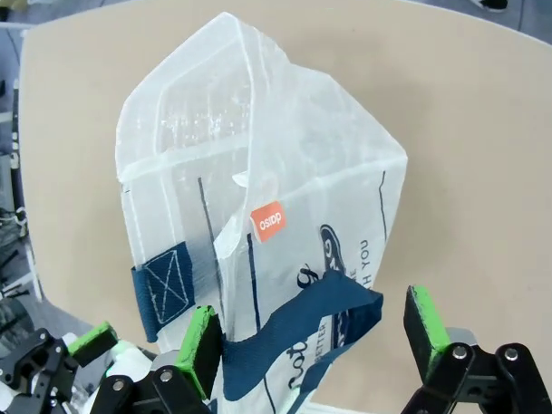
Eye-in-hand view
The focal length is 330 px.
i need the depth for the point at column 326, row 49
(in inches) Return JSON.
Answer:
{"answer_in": 13.7}
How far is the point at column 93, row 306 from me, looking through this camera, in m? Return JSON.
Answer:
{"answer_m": 0.569}
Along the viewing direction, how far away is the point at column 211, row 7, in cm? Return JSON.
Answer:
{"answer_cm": 36.5}
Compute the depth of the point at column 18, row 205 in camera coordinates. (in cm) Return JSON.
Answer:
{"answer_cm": 182.6}
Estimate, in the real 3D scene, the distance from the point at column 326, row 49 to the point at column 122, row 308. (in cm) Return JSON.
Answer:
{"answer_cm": 53.6}
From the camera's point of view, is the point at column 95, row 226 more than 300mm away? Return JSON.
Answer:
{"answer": true}
